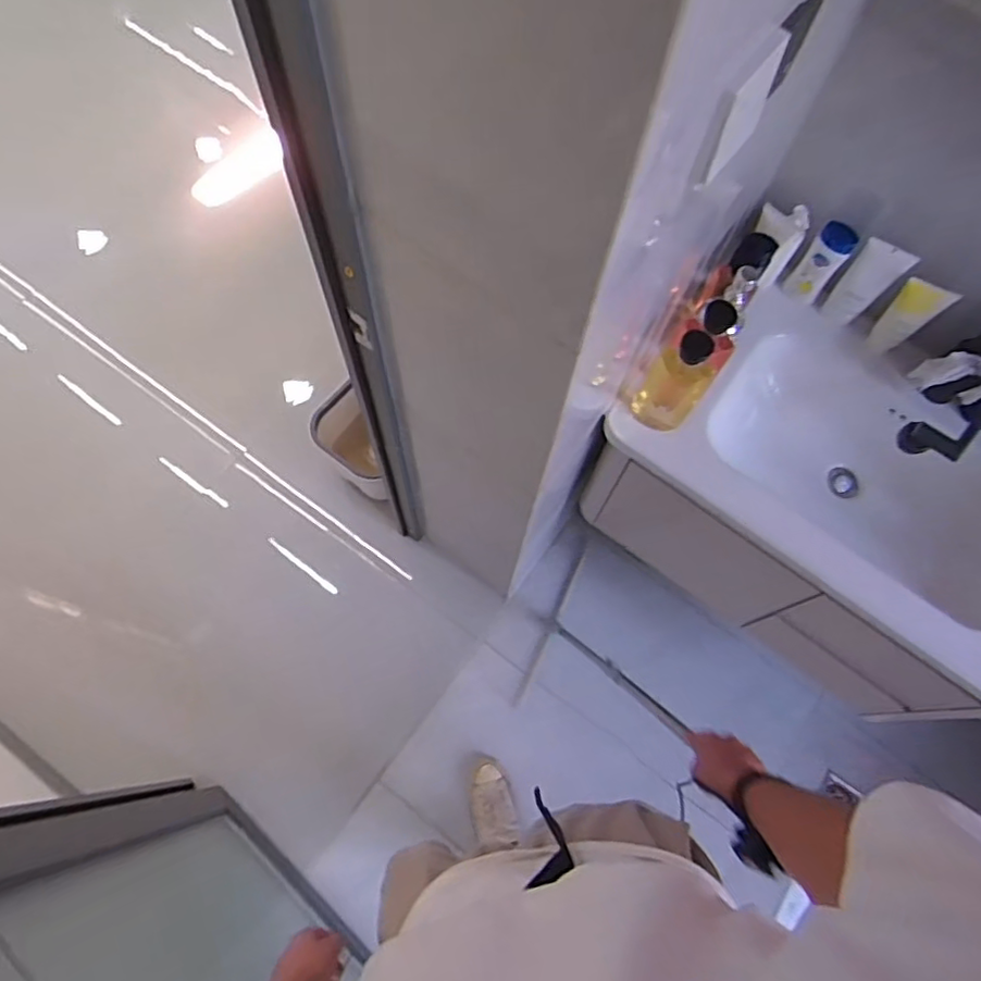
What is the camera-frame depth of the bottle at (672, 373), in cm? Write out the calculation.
Edges: (708, 333), (643, 424)
Physical size across the view ≈ 16.9 cm
Size in pixels = sqrt((708 - 643)^2 + (424 - 333)^2) = 112 px
Focal length ≈ 660 px
Depth = focal length * physical size / size in pixels = 660 * 16.9 / 112 = 99.6 cm
